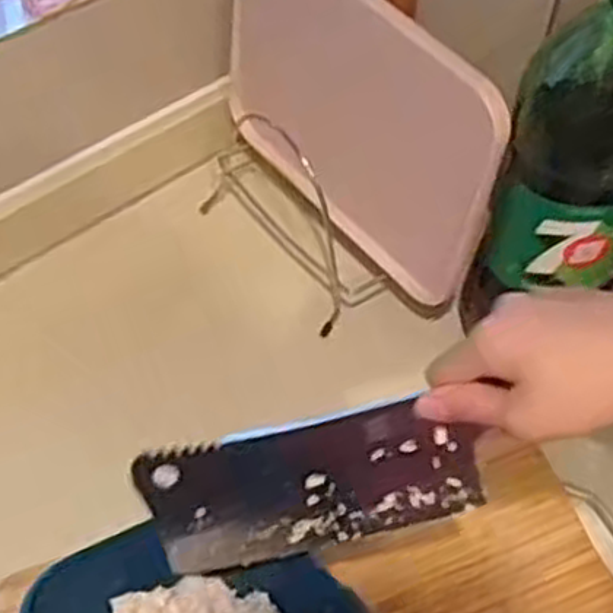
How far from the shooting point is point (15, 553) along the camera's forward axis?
66.9 cm

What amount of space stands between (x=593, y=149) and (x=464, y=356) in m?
0.224

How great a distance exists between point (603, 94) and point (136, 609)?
1.300 ft

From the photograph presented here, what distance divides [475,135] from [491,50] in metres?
0.115

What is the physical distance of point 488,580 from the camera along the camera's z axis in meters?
0.634

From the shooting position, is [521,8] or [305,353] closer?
[521,8]

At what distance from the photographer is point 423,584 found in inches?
24.91

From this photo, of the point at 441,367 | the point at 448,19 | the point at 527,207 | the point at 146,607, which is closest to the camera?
the point at 441,367

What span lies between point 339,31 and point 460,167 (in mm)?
124

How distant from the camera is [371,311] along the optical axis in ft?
2.590

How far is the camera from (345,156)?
72.5cm

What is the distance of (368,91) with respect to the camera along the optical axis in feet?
2.209

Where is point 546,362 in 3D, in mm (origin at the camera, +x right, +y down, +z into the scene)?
(104, 24, 432)

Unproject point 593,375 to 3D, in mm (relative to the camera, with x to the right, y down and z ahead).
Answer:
(122, 29, 423)

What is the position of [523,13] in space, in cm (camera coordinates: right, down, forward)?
(14.7, -19.8, 67.6)

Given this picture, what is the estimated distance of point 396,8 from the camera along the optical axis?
0.647 meters

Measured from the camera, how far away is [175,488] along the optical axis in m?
0.498

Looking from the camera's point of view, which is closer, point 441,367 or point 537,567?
point 441,367

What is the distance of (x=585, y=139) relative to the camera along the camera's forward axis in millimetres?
610

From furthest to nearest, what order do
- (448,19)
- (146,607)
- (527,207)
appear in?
(448,19), (527,207), (146,607)

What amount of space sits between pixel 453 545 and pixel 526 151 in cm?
25.5

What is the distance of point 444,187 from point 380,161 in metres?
0.059

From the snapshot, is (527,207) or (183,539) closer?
(183,539)
